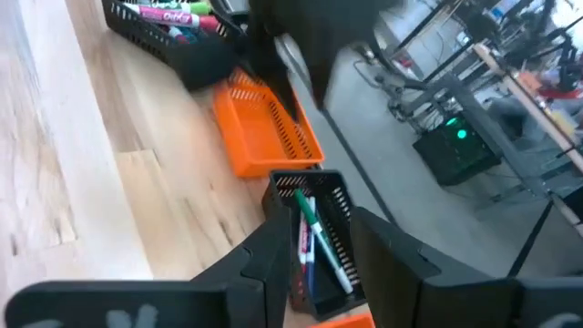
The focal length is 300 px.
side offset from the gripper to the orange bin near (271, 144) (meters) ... left 0.040
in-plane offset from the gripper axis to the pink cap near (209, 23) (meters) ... left 0.125, up 0.097
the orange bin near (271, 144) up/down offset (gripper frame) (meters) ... down 0.063
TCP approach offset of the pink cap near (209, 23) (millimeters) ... 353
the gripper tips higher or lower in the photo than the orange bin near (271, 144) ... lower
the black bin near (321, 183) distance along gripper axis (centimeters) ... 25.2
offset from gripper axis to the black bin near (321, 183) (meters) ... right 0.025, down 0.099
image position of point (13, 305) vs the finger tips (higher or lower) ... lower
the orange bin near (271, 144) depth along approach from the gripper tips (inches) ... 12.0
